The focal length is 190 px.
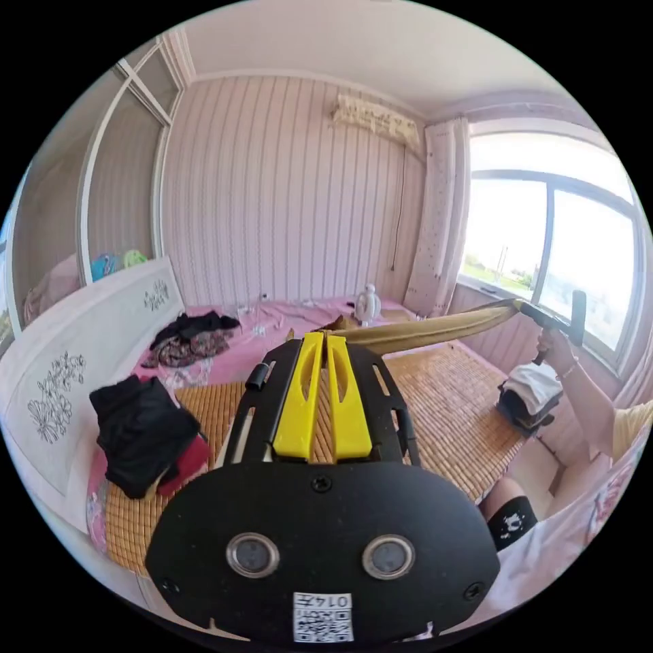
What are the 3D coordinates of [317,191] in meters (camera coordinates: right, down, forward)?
(-0.106, -1.481, 1.686)

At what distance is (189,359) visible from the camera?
1.03 m

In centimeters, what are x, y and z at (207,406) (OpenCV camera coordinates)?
(-57.9, 35.1, 77.0)

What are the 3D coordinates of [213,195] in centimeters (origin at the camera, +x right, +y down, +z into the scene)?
(-110.4, -131.8, 135.4)

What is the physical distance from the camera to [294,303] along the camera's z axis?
2048mm

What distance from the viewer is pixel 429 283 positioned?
2.37 meters

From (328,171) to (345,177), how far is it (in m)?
0.21

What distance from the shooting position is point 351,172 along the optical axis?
66.07 inches

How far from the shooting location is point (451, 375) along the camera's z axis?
44.90 inches

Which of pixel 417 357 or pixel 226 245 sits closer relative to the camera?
pixel 417 357

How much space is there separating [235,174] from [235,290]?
1.20 m

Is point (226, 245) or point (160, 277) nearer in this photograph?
point (160, 277)

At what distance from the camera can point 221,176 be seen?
4.217 ft

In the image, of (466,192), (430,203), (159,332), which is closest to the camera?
(159,332)

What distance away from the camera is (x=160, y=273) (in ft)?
4.15

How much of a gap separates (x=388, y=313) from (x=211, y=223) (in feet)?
6.72

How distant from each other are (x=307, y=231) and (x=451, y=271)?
72.94 inches

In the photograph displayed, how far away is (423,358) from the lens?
4.275ft

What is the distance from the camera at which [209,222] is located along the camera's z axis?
4.827 ft

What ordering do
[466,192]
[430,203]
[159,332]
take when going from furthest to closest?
[430,203]
[466,192]
[159,332]

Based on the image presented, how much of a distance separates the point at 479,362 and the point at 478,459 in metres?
0.92

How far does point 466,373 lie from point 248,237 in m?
2.26
